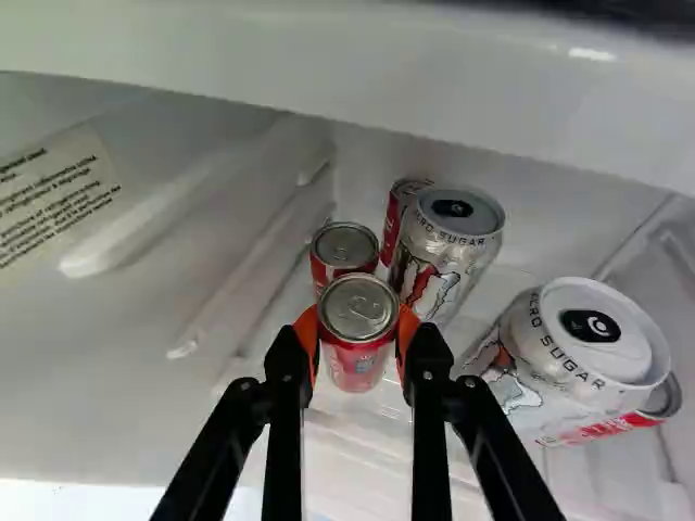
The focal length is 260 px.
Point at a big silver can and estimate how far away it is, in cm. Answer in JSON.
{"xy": [450, 239], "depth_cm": 15.4}
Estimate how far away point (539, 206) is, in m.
0.315
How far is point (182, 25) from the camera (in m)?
0.108
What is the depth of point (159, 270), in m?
0.143
